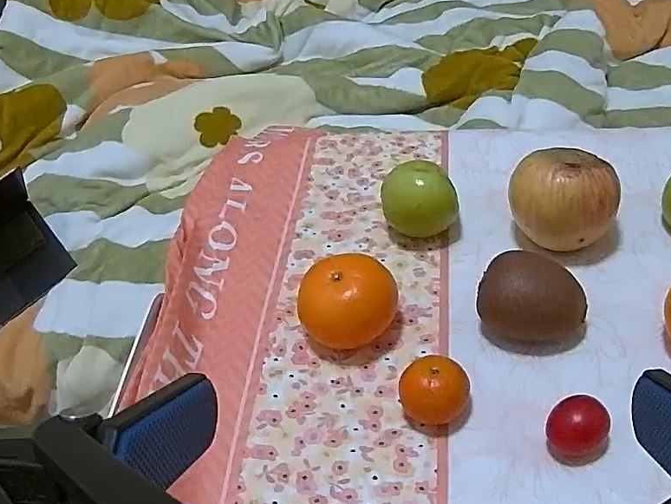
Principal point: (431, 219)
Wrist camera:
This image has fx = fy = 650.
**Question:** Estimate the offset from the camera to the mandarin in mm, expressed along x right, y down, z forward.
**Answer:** (4, 79, 325)

